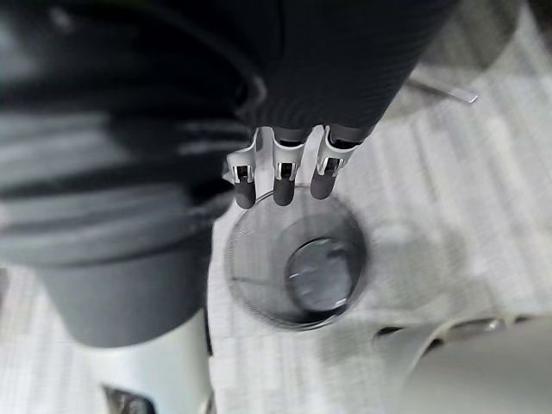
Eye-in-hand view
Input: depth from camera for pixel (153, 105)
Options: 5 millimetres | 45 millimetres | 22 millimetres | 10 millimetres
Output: 45 millimetres
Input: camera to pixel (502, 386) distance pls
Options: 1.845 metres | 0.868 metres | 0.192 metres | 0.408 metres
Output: 0.192 metres
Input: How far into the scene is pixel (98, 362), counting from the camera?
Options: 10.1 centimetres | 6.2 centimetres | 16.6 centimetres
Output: 6.2 centimetres
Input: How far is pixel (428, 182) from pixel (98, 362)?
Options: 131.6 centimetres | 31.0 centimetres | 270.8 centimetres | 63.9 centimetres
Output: 63.9 centimetres
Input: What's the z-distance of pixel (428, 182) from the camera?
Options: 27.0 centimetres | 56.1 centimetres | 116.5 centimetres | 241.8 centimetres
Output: 56.1 centimetres
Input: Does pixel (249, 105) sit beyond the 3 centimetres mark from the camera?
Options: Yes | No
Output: Yes
